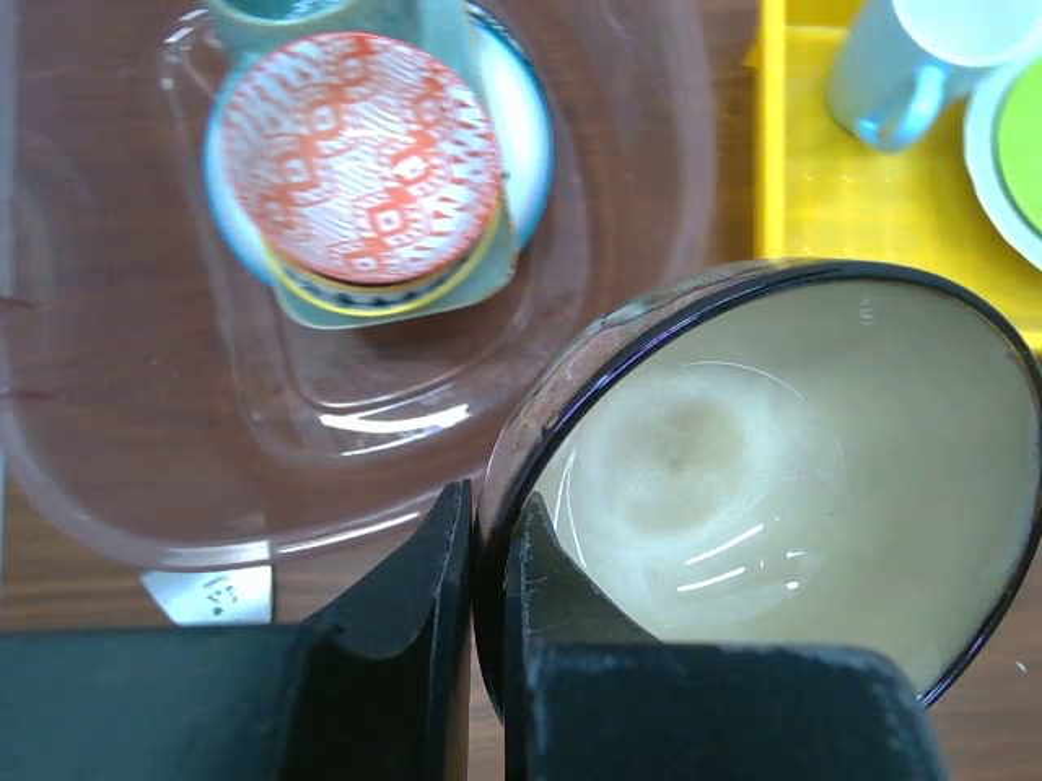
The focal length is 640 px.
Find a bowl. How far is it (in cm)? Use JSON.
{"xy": [360, 145], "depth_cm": 31.7}
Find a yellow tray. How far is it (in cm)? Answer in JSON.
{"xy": [834, 199], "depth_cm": 42.4}
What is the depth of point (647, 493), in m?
0.18
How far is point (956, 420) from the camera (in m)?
0.15
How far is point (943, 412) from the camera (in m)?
0.15
